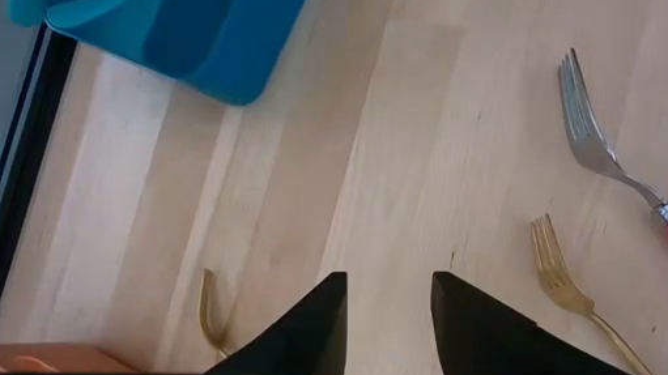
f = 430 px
how far to strafe and how far to raise or lower to aim at the gold fork seen at (575,295) -> 4.1 inches right, 2.2 inches down
In which lateral direction, left or right, does the red-handled fork seen at (659,211) sit relative to the gripper? -> right
Determine the axial distance between the fingertips and the gold fork seen at (575,295). -> 3.5 inches
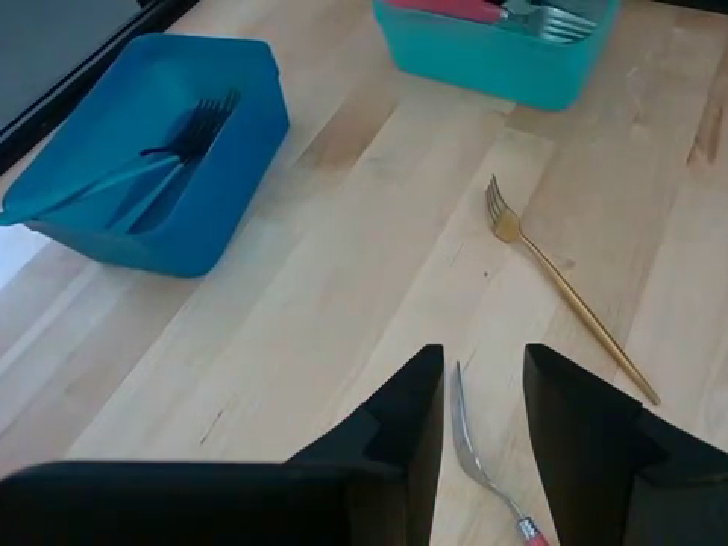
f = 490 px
Determine the axial distance between the fingertips and the red-handled fork seen at (464,443). -> 5.3 inches
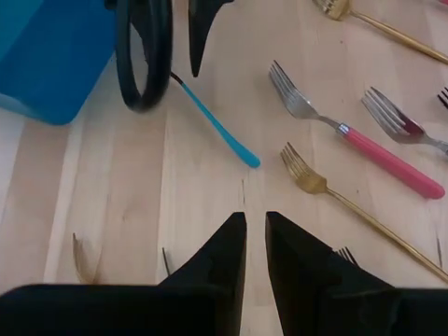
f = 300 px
Determine the axial distance between the fingertips and the gold fork seen at (363,219). -> 5.4 inches
